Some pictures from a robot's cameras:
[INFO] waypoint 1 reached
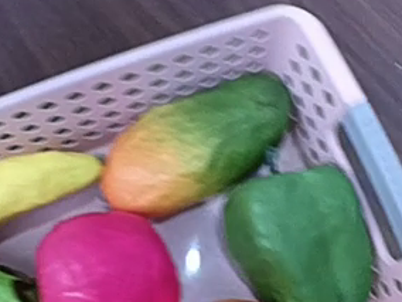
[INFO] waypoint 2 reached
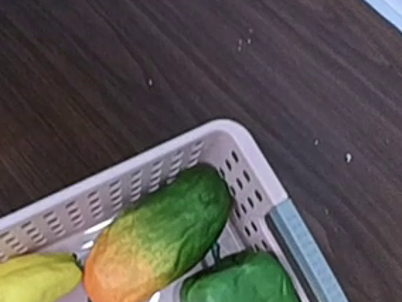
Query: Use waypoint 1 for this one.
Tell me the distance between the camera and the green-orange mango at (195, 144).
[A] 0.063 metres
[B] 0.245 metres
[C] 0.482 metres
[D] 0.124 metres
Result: [B] 0.245 metres
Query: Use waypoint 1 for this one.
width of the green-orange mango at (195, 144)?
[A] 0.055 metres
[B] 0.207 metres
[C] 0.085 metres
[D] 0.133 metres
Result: [A] 0.055 metres
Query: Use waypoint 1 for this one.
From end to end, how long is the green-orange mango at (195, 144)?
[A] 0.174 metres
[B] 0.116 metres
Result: [B] 0.116 metres
